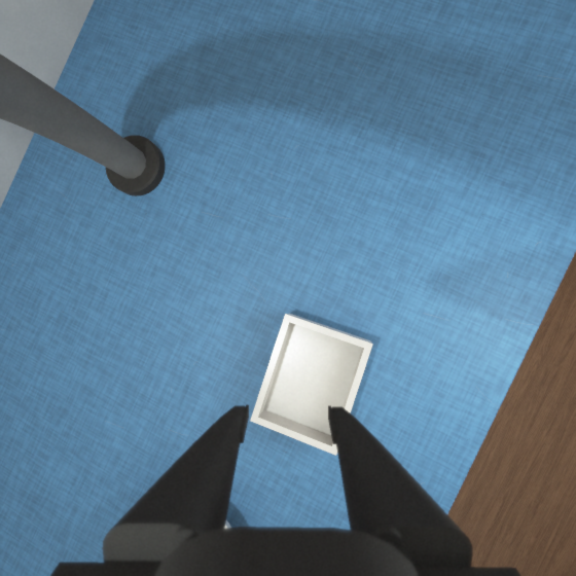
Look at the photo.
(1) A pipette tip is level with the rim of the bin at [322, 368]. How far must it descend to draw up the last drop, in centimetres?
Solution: 3 centimeters
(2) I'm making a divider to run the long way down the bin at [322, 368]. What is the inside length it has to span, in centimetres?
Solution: 13 centimeters
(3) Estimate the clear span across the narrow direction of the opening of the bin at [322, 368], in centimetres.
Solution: 10 centimeters
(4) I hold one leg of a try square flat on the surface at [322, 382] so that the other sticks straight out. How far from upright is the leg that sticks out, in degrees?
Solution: 0°
